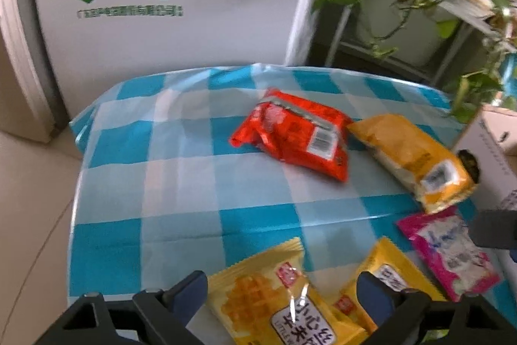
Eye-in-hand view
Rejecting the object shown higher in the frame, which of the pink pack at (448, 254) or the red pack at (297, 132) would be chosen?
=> the pink pack
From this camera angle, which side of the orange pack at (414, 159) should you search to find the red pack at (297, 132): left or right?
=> left
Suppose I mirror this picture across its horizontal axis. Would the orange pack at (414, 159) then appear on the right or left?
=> right
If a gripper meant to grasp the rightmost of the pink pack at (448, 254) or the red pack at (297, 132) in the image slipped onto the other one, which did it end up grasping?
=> the red pack
